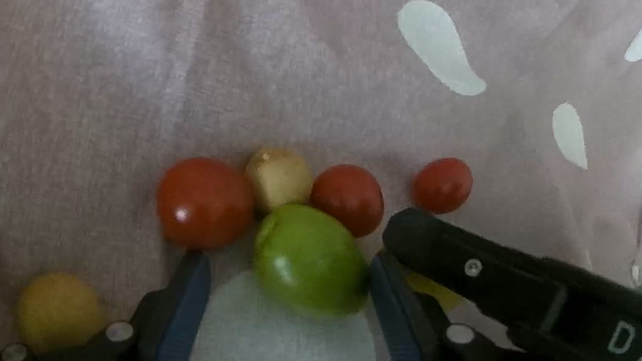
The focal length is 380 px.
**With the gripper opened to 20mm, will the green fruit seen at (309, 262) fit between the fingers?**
Nope

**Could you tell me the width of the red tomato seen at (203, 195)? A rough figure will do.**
Approx. 3cm

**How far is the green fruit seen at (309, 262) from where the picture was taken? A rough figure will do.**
Approx. 11cm

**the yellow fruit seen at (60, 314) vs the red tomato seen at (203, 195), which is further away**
The red tomato

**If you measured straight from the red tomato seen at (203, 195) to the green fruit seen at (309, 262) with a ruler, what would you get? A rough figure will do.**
Approx. 4cm

